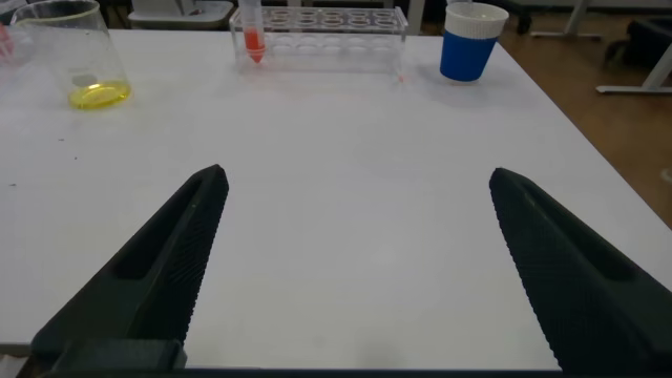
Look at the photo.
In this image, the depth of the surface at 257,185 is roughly 33.5 centimeters.
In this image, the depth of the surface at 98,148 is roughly 37.1 centimeters.
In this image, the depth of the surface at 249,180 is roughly 34.0 centimeters.
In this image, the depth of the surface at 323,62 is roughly 51.4 centimeters.
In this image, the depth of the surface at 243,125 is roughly 41.0 centimeters.
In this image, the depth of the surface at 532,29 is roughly 280.2 centimeters.
